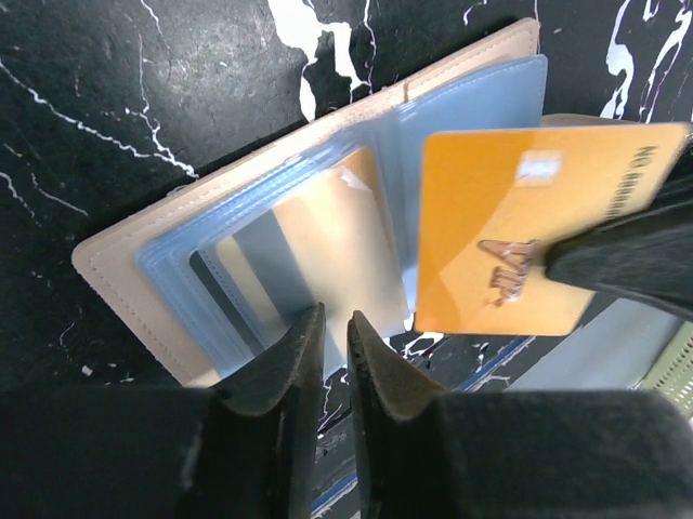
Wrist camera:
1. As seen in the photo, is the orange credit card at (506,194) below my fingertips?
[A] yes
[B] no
B
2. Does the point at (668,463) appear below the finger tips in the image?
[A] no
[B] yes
B
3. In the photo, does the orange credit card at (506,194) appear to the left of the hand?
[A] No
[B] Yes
A
